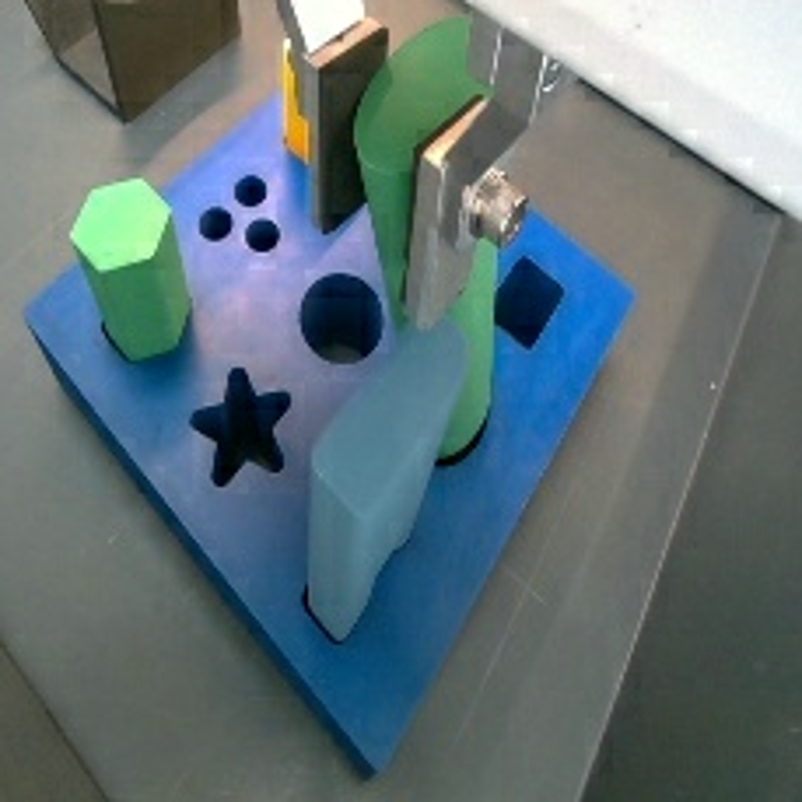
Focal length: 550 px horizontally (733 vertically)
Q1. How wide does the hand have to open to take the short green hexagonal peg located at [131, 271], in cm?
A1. 3.8 centimetres.

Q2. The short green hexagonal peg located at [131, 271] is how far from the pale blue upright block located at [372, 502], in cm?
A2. 13.4 centimetres.

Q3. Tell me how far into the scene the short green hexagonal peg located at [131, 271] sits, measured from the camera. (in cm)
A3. 22.4 centimetres.

